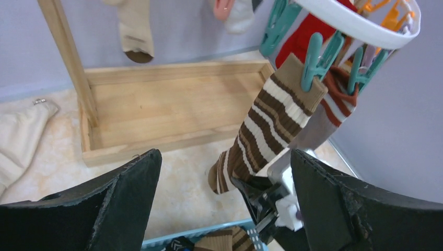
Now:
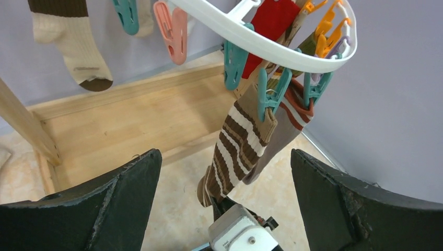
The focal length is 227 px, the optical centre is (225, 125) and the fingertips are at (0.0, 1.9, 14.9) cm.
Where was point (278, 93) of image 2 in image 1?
[325, 61]
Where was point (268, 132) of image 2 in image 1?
[316, 100]
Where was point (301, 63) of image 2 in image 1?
[359, 26]
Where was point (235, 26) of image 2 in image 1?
out of view
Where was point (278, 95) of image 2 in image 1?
[325, 63]
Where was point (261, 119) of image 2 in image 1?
[307, 88]
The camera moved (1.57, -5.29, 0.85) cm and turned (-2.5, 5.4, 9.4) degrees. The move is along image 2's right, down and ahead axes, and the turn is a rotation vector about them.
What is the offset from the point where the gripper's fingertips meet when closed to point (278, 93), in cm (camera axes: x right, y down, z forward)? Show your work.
Same point in image 1: (325, 61)
Lens distortion: small
Corrected for the turn = (325, 61) rotated by (2.5, -5.4, -9.4) degrees = (290, 39)
Shift in y = 39 - 93 = -54 px
Pixels from centre = 39 - 125 = -86 px
Depth = (focal length · move down - pixels from centre · move ahead) / shift = (227 · (-5.29) - (-86) · 0.85) / (-54) = (-1200.83 - (-73.1)) / (-54) = -1127.73 / (-54) = 20.9 cm
Right of the camera = (x - centre x) · depth / focal length = (278 - 225) · 20.9 / 227 = 4.9 cm
Down from the camera = (y - centre y) · depth / focal length = (93 - 125) · 20.9 / 227 = -2.9 cm
From the fingertips = (right, down, depth) - fingertips = (4.9, -2.9, 20.9) - (0.0, 1.9, 14.9) = (4.9, -4.8, 6.0) cm
Between the fingers? no
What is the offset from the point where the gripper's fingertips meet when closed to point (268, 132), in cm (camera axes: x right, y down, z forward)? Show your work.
Same point in image 1: (316, 100)
Lens distortion: small
Corrected for the turn = (316, 100) rotated by (2.5, -5.4, -9.4) degrees = (287, 78)
Shift in y = 78 - 132 = -54 px
Pixels from centre = 78 - 125 = -47 px
Depth = (focal length · move down - pixels from centre · move ahead) / shift = (227 · (-5.29) - (-47) · 0.85) / (-54) = (-1200.83 - (-39.95)) / (-54) = -1160.88 / (-54) = 21.5 cm
Right of the camera = (x - centre x) · depth / focal length = (268 - 225) · 21.5 / 227 = 4.1 cm
Down from the camera = (y - centre y) · depth / focal length = (132 - 125) · 21.5 / 227 = 0.7 cm
From the fingertips = (right, down, depth) - fingertips = (4.1, 0.7, 21.5) - (0.0, 1.9, 14.9) = (4.1, -1.2, 6.6) cm
Between the fingers? no
